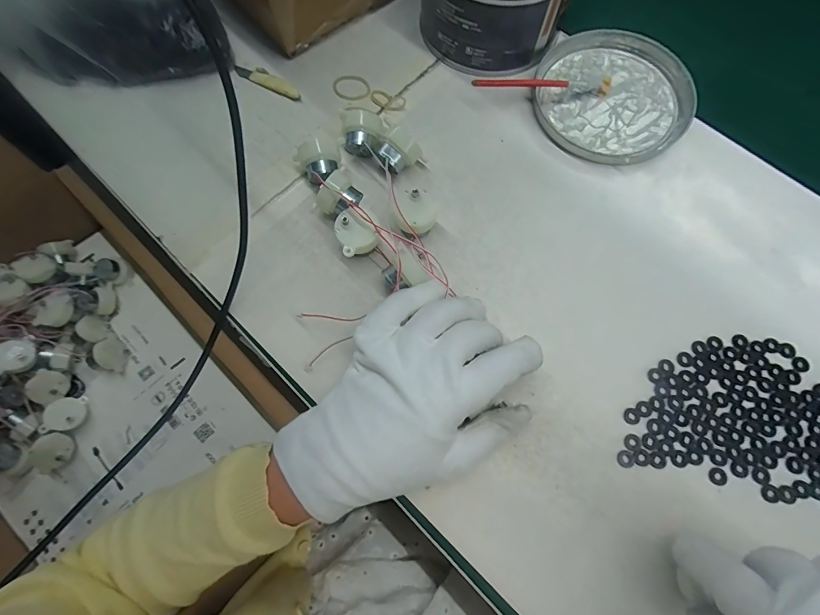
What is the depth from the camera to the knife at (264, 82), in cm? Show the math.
Edge pixels: (235, 65), (301, 97)
Real size across the view ≈ 6.5 cm
Size in the image = √((301 - 235)² + (97 - 65)²) = 73 px
Focal length ≈ 380 px
Depth = focal length × real size / size in the image = 380 × 6.5 / 73 = 33.8 cm
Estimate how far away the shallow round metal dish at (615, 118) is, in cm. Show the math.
Edge pixels: (532, 96), (697, 96)
Real size across the view ≈ 14.2 cm
Size in the image = 697 - 532 = 165 px
Depth = focal length × real size / size in the image = 380 × 14.2 / 165 = 32.7 cm
